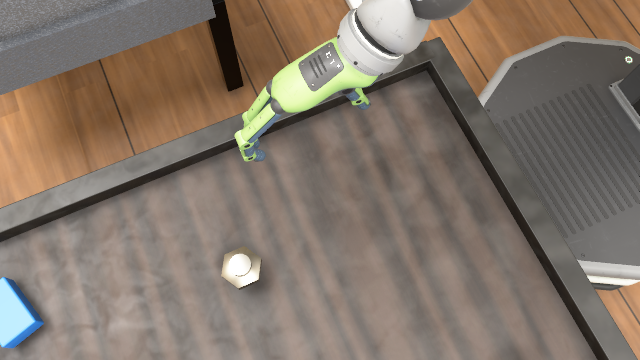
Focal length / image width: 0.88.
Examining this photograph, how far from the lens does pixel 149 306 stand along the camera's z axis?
75.6 centimetres

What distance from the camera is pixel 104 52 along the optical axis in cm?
123.5

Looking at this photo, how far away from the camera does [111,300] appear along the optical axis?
758mm

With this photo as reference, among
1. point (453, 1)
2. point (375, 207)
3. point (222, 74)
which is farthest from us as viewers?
point (222, 74)

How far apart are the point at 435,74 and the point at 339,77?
0.375 m

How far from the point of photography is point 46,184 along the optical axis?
1.569 metres

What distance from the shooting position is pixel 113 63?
1.703 metres

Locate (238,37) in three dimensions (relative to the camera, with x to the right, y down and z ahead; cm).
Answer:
(-25.1, -43.9, 174.1)

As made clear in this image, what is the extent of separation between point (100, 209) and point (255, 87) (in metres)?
0.945

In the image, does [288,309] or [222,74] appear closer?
[288,309]

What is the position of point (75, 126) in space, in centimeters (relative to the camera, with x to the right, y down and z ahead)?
(-70.6, -15.4, 163.0)

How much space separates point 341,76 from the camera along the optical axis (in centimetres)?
52.4

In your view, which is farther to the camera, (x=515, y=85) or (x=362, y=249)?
(x=515, y=85)

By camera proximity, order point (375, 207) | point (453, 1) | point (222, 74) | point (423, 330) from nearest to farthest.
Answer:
point (453, 1)
point (423, 330)
point (375, 207)
point (222, 74)

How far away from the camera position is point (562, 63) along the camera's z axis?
1.426m

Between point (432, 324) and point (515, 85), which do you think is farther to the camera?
point (515, 85)

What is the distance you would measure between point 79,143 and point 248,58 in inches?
21.60

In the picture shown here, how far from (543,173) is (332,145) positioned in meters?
0.701

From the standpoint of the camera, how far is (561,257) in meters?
0.757

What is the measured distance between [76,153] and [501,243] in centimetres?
125.5

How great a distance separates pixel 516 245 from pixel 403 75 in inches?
11.83

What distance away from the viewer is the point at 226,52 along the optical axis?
149.2cm

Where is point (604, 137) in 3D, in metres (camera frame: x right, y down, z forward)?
(0.683, -0.102, 1.356)
